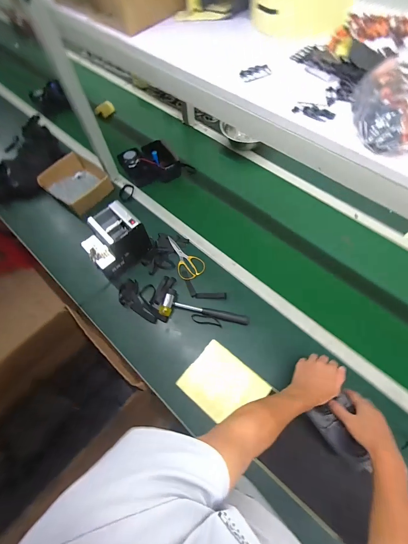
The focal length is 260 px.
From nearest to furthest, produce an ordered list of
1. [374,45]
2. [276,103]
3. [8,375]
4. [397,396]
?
[276,103]
[374,45]
[397,396]
[8,375]

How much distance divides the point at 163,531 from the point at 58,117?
1.576m

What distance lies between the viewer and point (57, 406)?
0.922 meters

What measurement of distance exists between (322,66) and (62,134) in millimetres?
1092

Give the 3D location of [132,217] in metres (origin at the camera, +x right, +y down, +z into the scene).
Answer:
(-0.209, -0.160, 0.751)

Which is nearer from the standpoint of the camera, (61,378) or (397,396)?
(397,396)

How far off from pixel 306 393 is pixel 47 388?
881 mm

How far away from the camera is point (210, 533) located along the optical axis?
0.193m

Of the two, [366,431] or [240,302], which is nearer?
[366,431]

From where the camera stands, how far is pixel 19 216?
0.864m

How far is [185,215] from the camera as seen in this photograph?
0.913m

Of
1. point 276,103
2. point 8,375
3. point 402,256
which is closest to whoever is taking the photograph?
point 276,103

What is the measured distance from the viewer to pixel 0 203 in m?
0.920

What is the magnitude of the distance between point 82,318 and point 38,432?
416mm

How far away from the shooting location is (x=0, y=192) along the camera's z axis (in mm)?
931

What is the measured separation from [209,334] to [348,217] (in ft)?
2.058

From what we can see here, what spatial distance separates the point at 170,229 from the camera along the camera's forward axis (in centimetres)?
89.9

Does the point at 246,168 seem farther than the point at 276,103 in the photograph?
Yes

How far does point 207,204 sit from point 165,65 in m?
0.468

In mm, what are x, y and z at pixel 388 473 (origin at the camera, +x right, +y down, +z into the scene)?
(303, 331, 422)

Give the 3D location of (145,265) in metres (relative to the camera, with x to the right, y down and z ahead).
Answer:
(-0.186, -0.020, 0.820)

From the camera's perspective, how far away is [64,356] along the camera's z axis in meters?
1.073

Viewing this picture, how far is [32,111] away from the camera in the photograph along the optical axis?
47.37 inches
